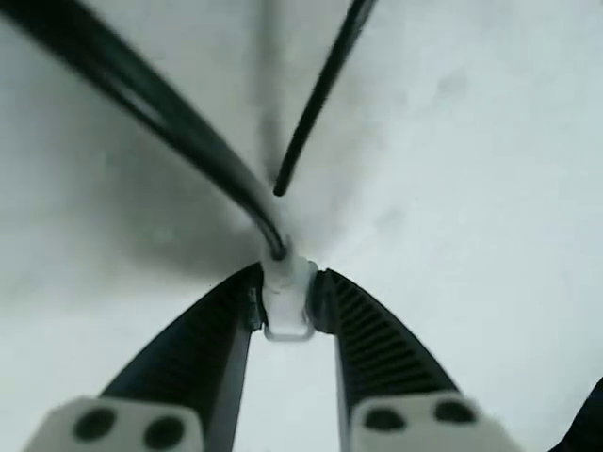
Work out how far the surface at 365,331 is from the small white plug at pixel 286,304.
[A] 1.0 centimetres [B] 1.7 centimetres [C] 2.9 centimetres
Answer:
[C]
Report the depth value at the surface at 365,331.
[A] 10.2 centimetres [B] 2.9 centimetres [C] 5.4 centimetres [D] 19.3 centimetres
Answer:
[A]
What depth would a depth sensor at the camera report for the small white plug at pixel 286,304?
[A] 6.3 centimetres [B] 12.3 centimetres [C] 24.4 centimetres
Answer:
[B]
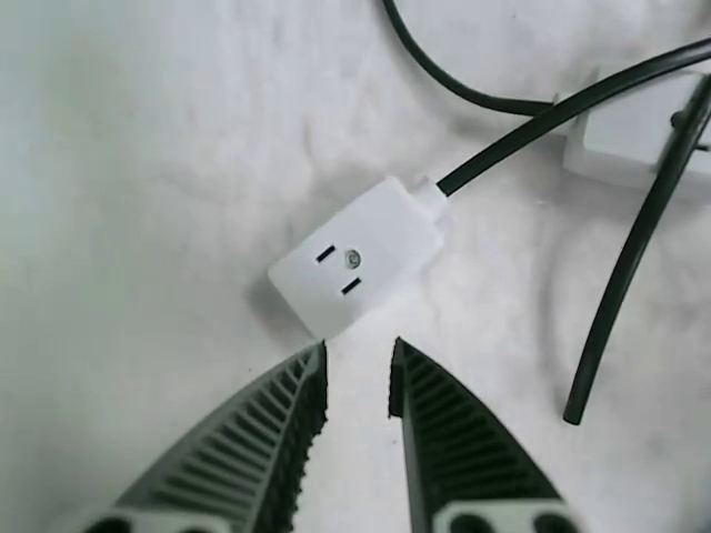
Work out how far the surface at 140,58 is from the white socket at pixel 352,258.
[A] 8.8 centimetres [B] 34.3 centimetres [C] 17.3 centimetres
Answer:
[A]
Report the depth value at the surface at 476,40.
[A] 3.4 centimetres [B] 5.4 centimetres [C] 8.7 centimetres [D] 14.0 centimetres
Answer:
[D]
What depth would a depth sensor at the camera report for the white socket at pixel 352,258?
[A] 13.0 centimetres [B] 22.9 centimetres [C] 40.5 centimetres [D] 7.3 centimetres
Answer:
[A]
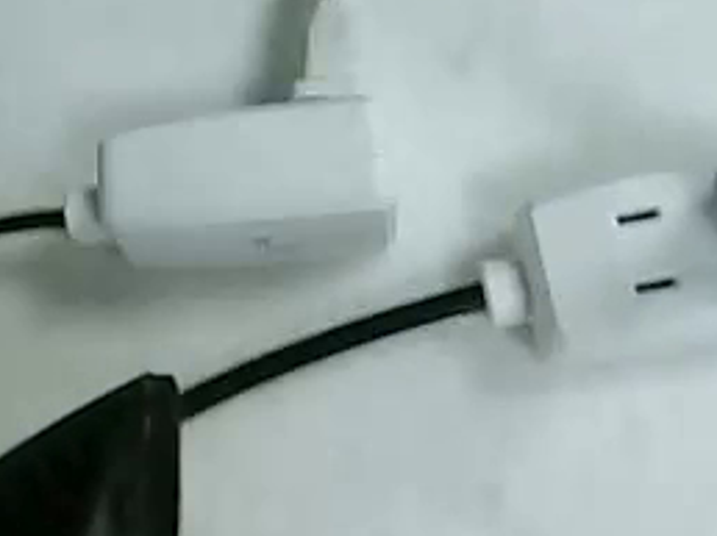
Work out how far the plain socket block at pixel 248,195 is from the surface at 587,34.
[A] 1.9 centimetres [B] 4.9 centimetres [C] 8.0 centimetres [D] 3.0 centimetres
Answer:
[C]
Report the depth value at the slotted socket block at pixel 621,270.
[A] 38.9 centimetres [B] 129.5 centimetres [C] 71.0 centimetres [D] 21.4 centimetres
Answer:
[D]
What depth would a depth sensor at the camera report for the plain socket block at pixel 248,195?
[A] 20.5 centimetres [B] 10.1 centimetres [C] 2.4 centimetres [D] 4.9 centimetres
Answer:
[A]
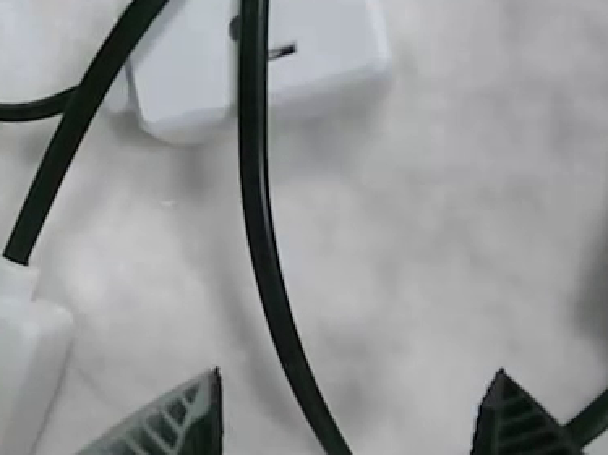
Work out how far the surface at 321,33 is from the surface at 582,339.
[A] 7.1 centimetres [B] 15.4 centimetres
Answer:
[A]
Report the depth value at the surface at 582,339.
[A] 27.8 centimetres [B] 13.6 centimetres [C] 39.8 centimetres [D] 19.4 centimetres
Answer:
[B]
What depth would a depth sensor at the camera report for the surface at 91,146?
[A] 14.0 centimetres [B] 6.4 centimetres [C] 30.4 centimetres
Answer:
[A]
